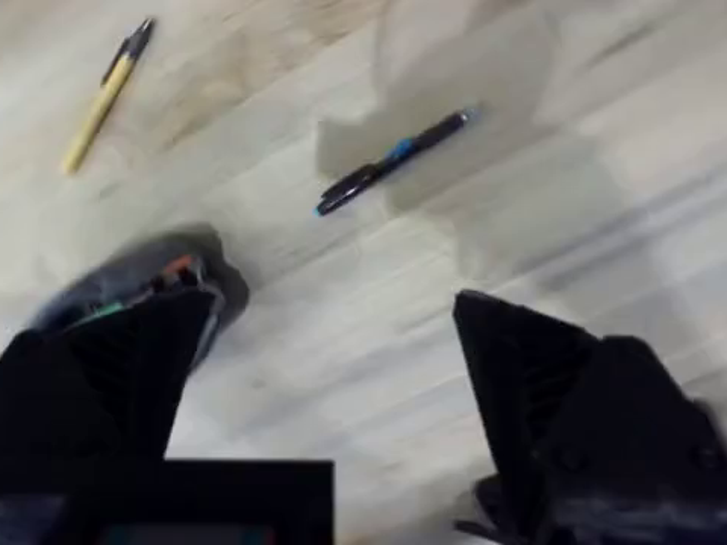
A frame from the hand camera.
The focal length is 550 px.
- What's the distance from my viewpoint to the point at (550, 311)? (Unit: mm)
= 448
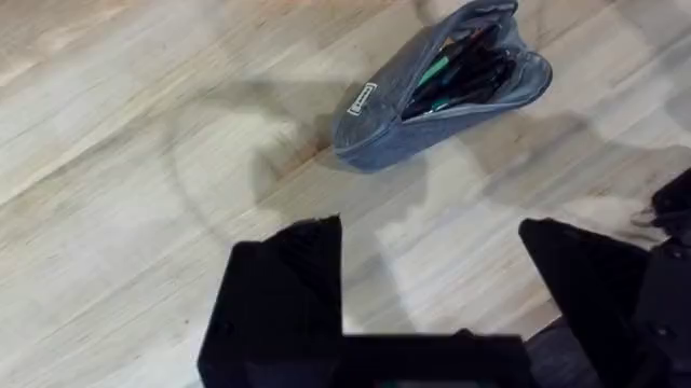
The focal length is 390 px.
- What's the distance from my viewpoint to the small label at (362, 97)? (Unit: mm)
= 403
